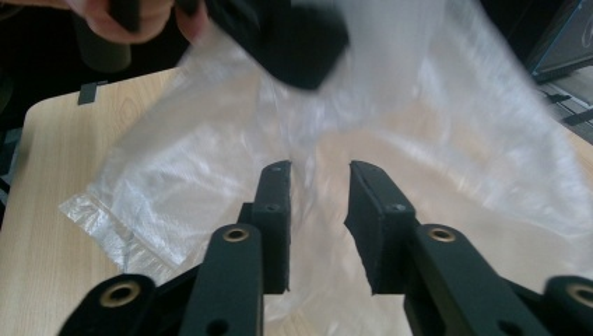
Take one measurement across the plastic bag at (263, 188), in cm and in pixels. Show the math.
Real size ≈ 52.5 cm
Edge pixels: (82, 226), (559, 128)
Apparent size = √((559 - 82)² + (226 - 128)²) = 487 px
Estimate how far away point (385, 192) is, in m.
0.08
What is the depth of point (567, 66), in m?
1.38
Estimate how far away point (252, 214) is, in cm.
7.6
